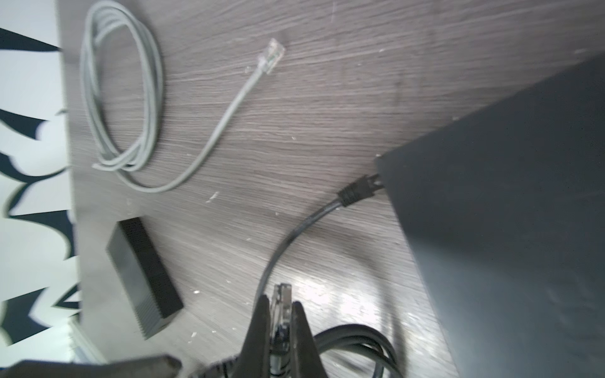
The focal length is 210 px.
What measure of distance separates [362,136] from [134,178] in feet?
1.048

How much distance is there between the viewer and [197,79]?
8.84 inches

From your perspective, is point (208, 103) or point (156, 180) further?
point (156, 180)

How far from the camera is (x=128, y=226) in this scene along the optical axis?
29.2 centimetres

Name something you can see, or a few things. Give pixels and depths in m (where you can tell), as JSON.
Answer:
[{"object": "clear plug", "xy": [283, 291]}, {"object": "black ribbed block", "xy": [144, 275], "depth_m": 0.269}, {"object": "switch", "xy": [507, 245], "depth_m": 0.096}, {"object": "grey cable coil", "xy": [124, 88]}]

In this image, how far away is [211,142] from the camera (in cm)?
21.3

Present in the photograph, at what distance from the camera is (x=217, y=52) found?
207 millimetres

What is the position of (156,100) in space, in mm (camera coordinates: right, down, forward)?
(-155, -99, 247)

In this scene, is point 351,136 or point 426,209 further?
point 351,136

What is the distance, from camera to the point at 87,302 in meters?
0.459

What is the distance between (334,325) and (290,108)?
6.61 inches

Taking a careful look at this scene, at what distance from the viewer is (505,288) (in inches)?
3.86

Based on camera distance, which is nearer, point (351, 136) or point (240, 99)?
point (351, 136)

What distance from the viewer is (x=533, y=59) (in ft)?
0.343

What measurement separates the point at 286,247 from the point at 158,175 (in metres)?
0.202

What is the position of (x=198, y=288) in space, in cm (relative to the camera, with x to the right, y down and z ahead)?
(-10.9, 10.9, 25.5)

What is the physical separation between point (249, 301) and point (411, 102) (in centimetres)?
21.3

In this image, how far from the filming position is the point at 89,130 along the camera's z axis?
0.371 metres
